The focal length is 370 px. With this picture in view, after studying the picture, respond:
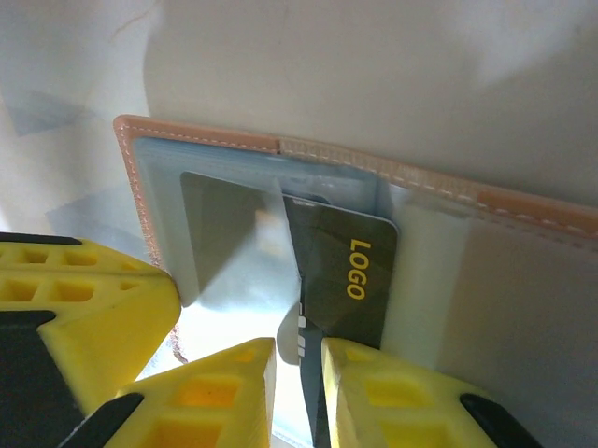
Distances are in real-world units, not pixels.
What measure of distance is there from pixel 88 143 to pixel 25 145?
66 mm

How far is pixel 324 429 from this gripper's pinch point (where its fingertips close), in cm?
3.1

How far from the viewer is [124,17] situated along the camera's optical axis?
97mm

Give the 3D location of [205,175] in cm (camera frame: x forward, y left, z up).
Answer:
(9.3, 2.3, 1.2)

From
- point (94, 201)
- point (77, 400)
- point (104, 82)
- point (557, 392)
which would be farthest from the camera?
point (94, 201)

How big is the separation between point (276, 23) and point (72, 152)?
0.392 ft

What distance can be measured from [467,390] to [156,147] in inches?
3.63

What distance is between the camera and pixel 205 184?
0.309 ft

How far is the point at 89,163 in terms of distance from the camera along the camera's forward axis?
14.6 cm

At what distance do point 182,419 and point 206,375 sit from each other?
1.3cm

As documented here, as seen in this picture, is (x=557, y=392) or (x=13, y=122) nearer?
(x=557, y=392)

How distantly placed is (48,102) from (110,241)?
0.062 meters

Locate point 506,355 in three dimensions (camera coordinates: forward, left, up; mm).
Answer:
(68, -39, -25)

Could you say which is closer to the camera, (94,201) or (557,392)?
(557,392)

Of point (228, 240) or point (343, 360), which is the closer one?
point (343, 360)

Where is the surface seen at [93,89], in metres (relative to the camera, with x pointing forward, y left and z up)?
(0.121, 0.068, 0.045)

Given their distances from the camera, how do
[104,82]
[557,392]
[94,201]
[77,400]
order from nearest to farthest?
[557,392]
[77,400]
[104,82]
[94,201]

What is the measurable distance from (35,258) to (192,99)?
71mm

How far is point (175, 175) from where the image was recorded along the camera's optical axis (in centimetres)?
10.0

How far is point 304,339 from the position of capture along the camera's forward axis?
0.097 meters

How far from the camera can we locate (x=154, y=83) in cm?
10.2

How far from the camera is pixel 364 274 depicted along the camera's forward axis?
0.078 metres

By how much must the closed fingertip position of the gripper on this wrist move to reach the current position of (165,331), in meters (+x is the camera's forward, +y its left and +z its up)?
(0.021, 0.043, 0.000)

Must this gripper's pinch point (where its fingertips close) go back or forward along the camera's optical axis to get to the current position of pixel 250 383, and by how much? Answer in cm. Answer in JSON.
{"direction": "back", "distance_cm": 2.6}

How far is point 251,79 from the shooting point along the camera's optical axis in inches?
3.22

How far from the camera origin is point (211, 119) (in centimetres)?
9.5

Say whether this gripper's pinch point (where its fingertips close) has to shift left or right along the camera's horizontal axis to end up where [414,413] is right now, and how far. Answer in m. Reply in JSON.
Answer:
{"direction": "right", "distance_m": 0.017}
